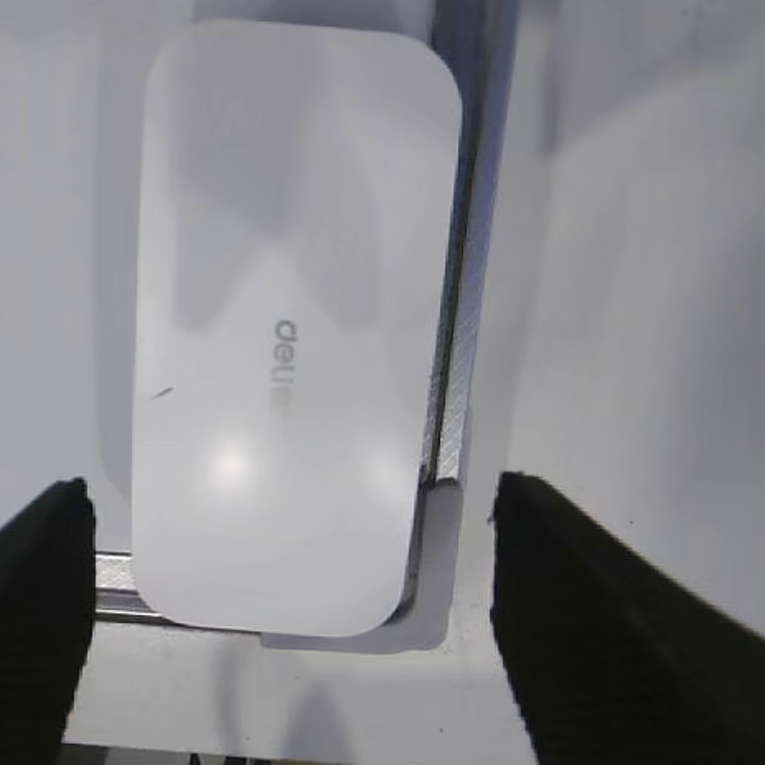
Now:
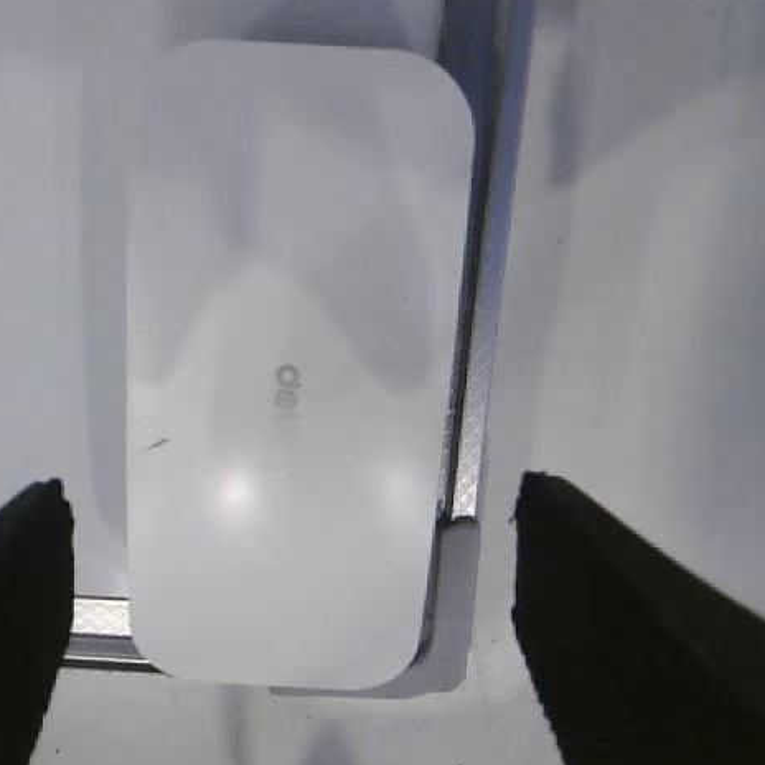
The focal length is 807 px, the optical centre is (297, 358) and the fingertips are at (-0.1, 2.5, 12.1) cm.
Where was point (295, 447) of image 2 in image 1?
[290, 412]
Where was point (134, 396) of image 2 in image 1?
[142, 349]
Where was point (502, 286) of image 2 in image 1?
[486, 260]
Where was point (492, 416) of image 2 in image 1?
[475, 387]
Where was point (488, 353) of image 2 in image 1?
[472, 324]
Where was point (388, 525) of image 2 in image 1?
[373, 490]
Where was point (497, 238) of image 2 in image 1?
[482, 214]
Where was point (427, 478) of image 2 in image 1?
[412, 443]
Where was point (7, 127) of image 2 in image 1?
[24, 96]
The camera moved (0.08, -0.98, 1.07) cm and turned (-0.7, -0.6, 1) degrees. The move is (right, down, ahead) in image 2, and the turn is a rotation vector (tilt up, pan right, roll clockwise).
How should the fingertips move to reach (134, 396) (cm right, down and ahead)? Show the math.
In image 1: (142, 349)
Lens distortion: small
With the camera's turn undone = (142, 349) rotated by (0.7, 0.6, -1) degrees = (150, 342)
Parallax in y = 342 - 396 = -54 px
Pixels from centre = 342 - 358 = -16 px
Depth = (focal length * move down - pixels from centre * move ahead) / parallax = (807 * (-0.98) - (-16) * 1.07) / (-54) = (-790.86 - (-17.12)) / (-54) = -773.74 / (-54) = 14.3 cm
Right of the camera = (x - centre x) * depth / focal length = (134 - 297) * 14.3 / 807 = -2.9 cm
Down from the camera = (y - centre y) * depth / focal length = (396 - 358) * 14.3 / 807 = 0.7 cm
Offset = (right, down, depth) - fingertips = (-2.9, 0.7, 14.3) - (-0.1, 2.5, 12.1) = (-2.8, -1.8, 2.2) cm
Is that point where the fingertips would close? no
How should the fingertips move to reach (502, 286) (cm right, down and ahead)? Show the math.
In image 1: (486, 260)
Lens distortion: small
With the camera's turn undone = (486, 260) rotated by (0.7, 0.6, -1) degrees = (493, 246)
Parallax in y = 246 - 286 = -40 px
Pixels from centre = 246 - 358 = -112 px
Depth = (focal length * move down - pixels from centre * move ahead) / parallax = (807 * (-0.98) - (-112) * 1.07) / (-40) = (-790.86 - (-119.84)) / (-40) = -671.02 / (-40) = 16.8 cm
Right of the camera = (x - centre x) * depth / focal length = (502 - 297) * 16.8 / 807 = 4.3 cm
Down from the camera = (y - centre y) * depth / focal length = (286 - 358) * 16.8 / 807 = -1.5 cm
Offset = (right, down, depth) - fingertips = (4.3, -1.5, 16.8) - (-0.1, 2.5, 12.1) = (4.4, -4.0, 4.7) cm
Is that point where the fingertips would close? no
